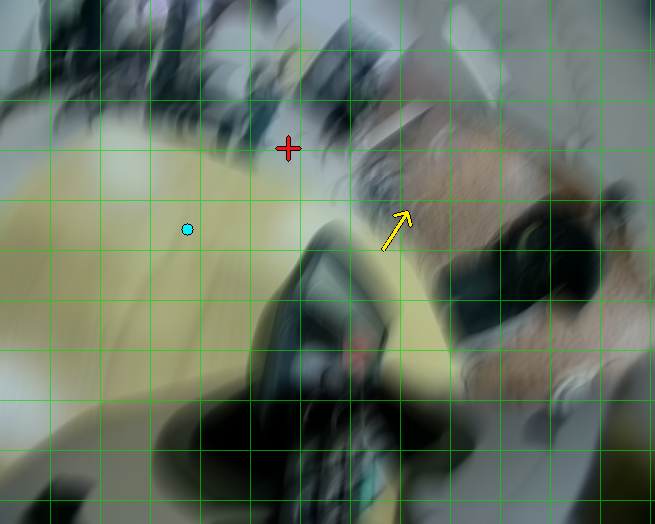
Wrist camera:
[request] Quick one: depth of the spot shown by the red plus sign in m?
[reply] About 2.33 m
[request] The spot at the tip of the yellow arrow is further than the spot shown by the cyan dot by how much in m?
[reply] About 3.26 m
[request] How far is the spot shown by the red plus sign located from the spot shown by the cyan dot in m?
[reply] About 2.67 m
